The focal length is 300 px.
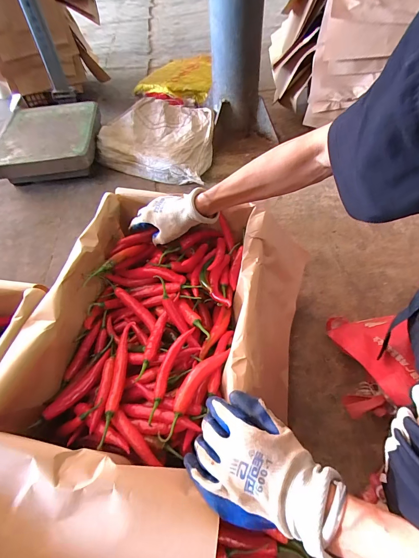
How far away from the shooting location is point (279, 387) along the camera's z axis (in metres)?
0.46

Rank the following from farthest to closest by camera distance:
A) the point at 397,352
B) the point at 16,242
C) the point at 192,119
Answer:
the point at 192,119 > the point at 16,242 > the point at 397,352

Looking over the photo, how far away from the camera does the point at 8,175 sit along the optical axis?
930 mm

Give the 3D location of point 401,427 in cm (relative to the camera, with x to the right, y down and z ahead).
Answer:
(12.9, 10.0, 20.0)

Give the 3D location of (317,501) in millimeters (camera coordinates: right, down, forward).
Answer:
(92, 189, 253)

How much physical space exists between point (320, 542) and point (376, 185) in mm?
309

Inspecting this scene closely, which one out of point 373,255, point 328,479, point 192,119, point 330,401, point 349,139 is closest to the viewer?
point 328,479

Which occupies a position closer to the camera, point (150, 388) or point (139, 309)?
point (150, 388)

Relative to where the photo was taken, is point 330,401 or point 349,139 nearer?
point 349,139

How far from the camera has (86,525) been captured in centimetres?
29.1

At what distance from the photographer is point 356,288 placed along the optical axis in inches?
27.31

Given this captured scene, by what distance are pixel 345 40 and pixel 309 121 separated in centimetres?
22.2

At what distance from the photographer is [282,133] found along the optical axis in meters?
1.16

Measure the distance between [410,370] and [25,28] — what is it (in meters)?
1.73

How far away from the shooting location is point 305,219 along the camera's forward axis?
0.85 m

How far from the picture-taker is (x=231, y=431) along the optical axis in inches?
12.17

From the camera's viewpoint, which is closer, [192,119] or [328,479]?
[328,479]

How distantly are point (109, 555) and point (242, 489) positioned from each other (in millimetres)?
145

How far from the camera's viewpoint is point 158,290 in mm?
519

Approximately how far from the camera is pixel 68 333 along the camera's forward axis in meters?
0.45

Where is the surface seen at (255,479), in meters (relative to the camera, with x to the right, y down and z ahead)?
(0.043, 0.187, 0.278)

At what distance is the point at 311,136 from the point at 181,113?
88.2 cm

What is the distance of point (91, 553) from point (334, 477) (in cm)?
24.5
